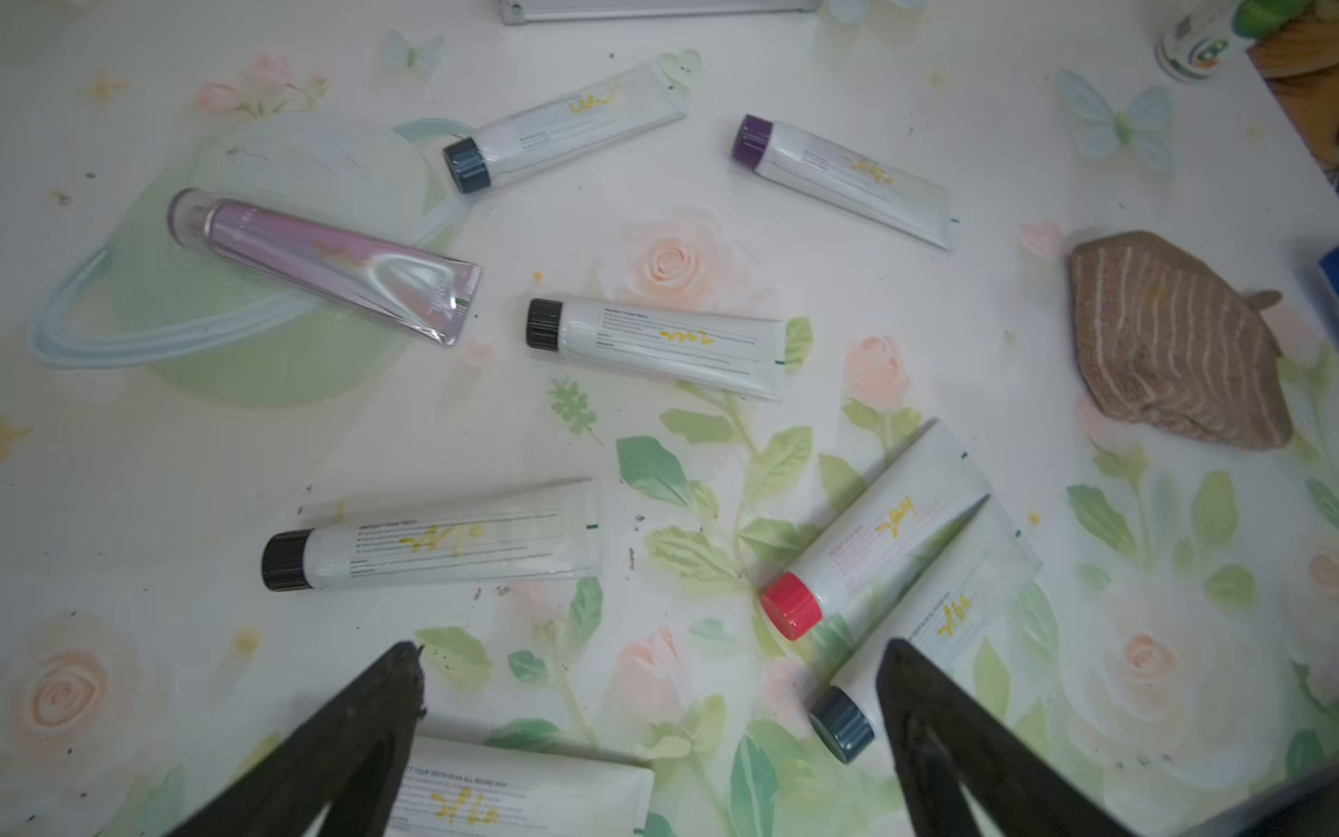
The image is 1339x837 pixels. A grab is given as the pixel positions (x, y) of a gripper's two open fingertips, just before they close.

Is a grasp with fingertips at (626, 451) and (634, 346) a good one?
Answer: No

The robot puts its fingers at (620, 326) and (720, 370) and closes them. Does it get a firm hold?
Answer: No

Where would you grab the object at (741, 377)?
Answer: [[658, 397], [665, 298]]

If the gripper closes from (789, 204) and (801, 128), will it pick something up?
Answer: Yes

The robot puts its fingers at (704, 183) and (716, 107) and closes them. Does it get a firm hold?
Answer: No

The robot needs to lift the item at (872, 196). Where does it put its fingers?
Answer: [[813, 223], [866, 141]]

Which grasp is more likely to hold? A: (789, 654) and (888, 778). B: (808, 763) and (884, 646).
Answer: A

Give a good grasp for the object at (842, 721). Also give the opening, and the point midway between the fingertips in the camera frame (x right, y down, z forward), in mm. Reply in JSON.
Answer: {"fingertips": [[808, 668], [883, 736]], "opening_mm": 49, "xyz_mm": [100, 147, 251]}

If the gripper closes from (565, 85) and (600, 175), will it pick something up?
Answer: Yes

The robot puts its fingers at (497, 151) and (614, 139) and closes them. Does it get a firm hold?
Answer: No

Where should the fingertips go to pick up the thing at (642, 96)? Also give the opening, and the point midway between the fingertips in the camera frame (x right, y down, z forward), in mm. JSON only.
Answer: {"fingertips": [[534, 98], [579, 195]], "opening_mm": 78, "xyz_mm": [-70, -166, 317]}

